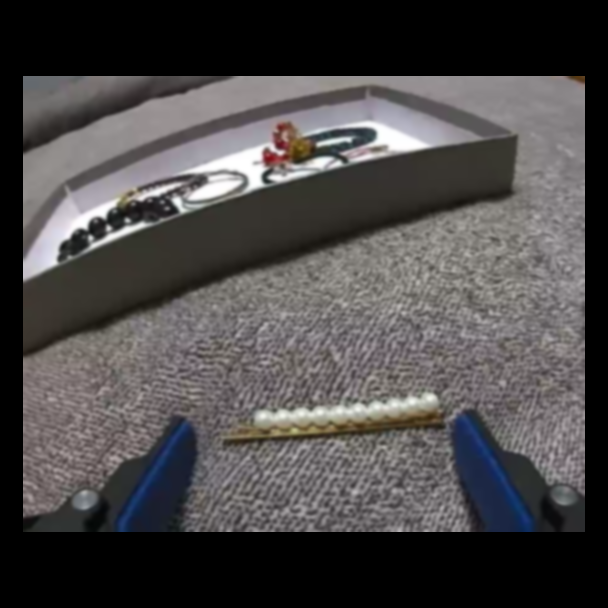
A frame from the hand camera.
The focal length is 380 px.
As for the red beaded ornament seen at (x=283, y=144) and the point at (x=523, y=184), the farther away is the red beaded ornament seen at (x=283, y=144).
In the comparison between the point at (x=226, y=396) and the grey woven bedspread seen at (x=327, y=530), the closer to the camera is the grey woven bedspread seen at (x=327, y=530).
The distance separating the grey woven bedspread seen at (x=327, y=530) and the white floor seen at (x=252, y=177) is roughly 235 mm.
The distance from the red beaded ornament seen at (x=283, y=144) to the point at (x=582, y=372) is 246 mm.
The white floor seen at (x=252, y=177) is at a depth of 264 mm.
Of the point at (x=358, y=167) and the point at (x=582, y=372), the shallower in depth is the point at (x=582, y=372).
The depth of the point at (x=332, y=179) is 156 mm.
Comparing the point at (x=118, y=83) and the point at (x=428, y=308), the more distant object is the point at (x=118, y=83).
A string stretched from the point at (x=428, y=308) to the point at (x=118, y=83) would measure 869 mm.
